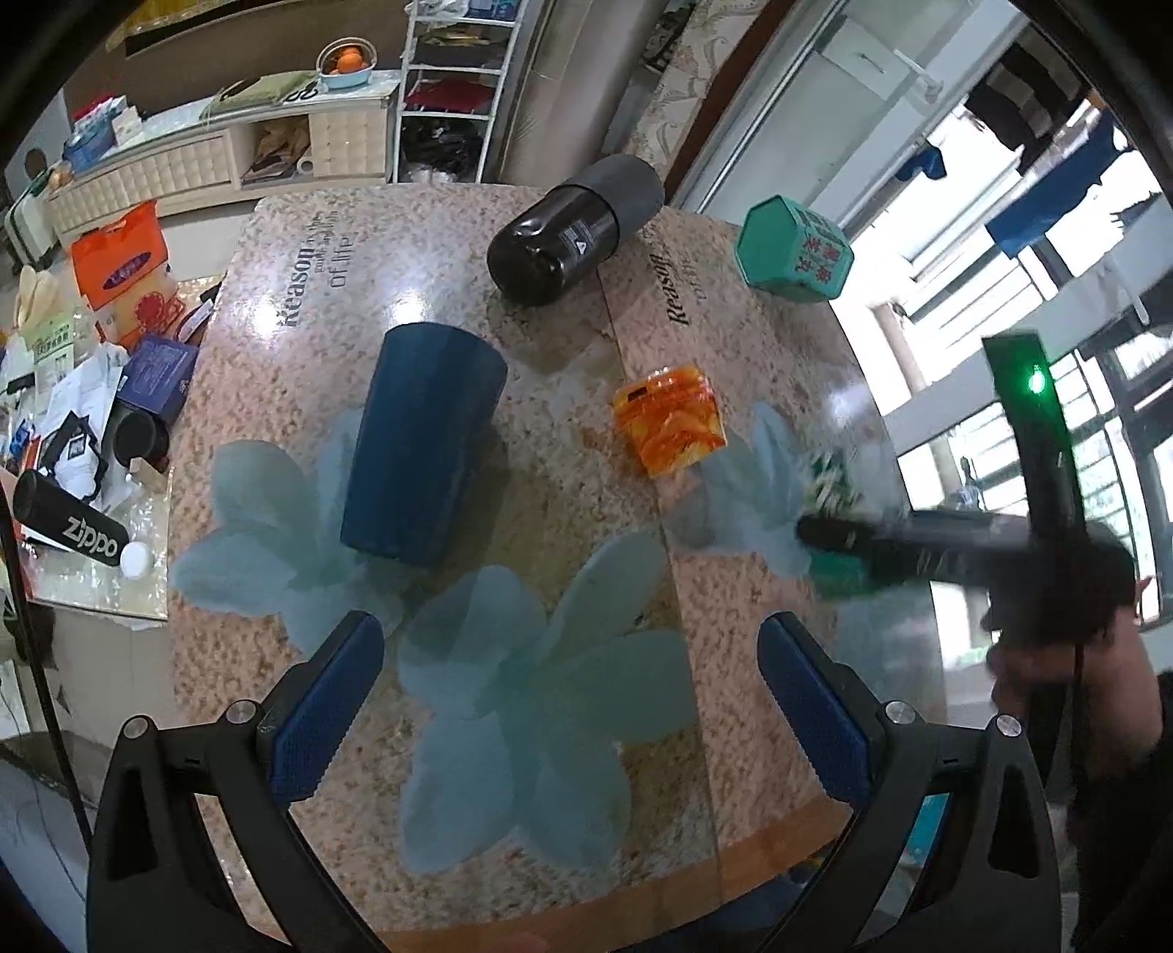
Measuring in pixels up from the bottom edge of the photo, is the black flask seen at (572,228) at a lesser height than the orange packet seen at (671,418)? no
If you pan a magnifier downward starting at the photo's top edge, which of the black flask seen at (572,228) or the dark blue cup seen at (422,451) does it pass over first? the black flask
Would pulling the green hexagonal box seen at (796,250) to the left bring it closer to the centre of the photo? yes
Would it be wrong to deny that the dark blue cup seen at (422,451) is to the left of the orange packet seen at (671,418), from the camera's perspective? yes
If a person looks straight into the lens, is the orange packet seen at (671,418) on their left side relative to the dark blue cup seen at (422,451)? yes
